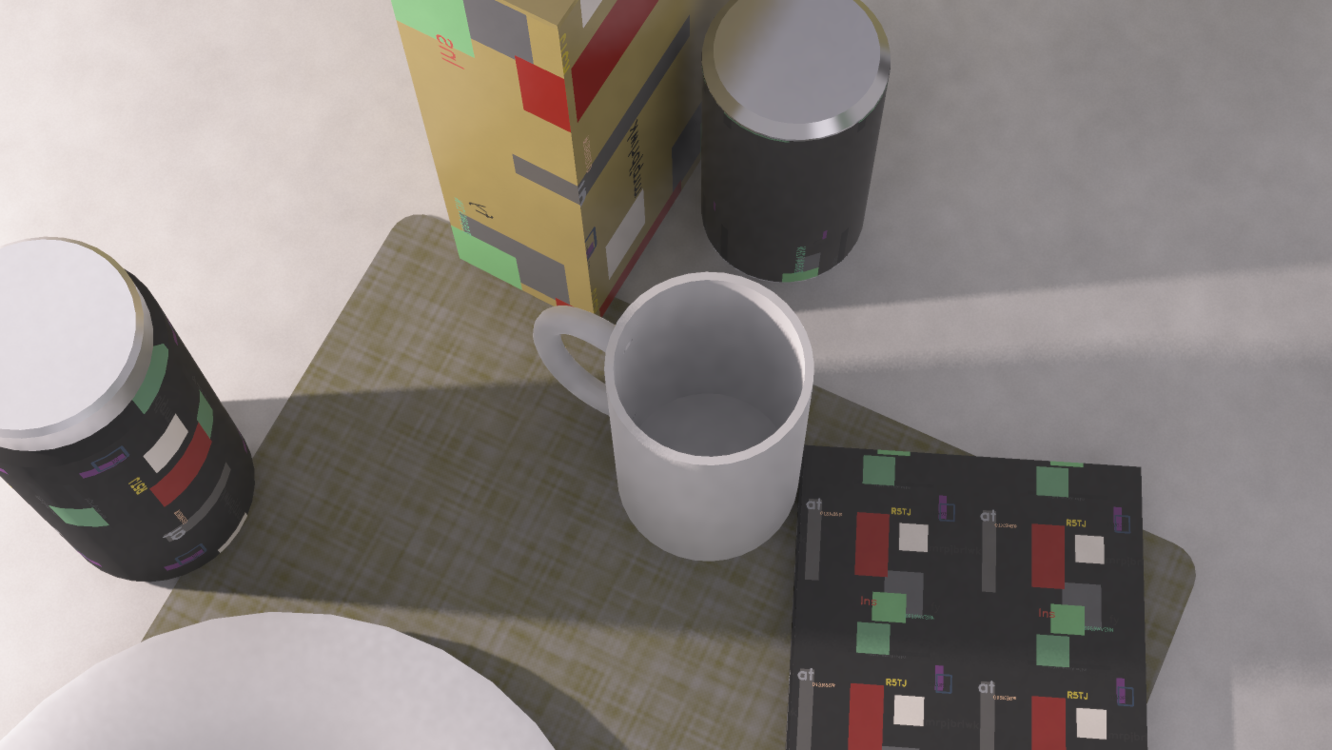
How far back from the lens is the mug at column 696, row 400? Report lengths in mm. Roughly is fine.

726 mm

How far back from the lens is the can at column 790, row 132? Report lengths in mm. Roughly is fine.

641 mm

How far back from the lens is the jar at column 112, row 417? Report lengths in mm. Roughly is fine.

581 mm

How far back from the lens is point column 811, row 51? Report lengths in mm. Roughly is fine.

650 mm

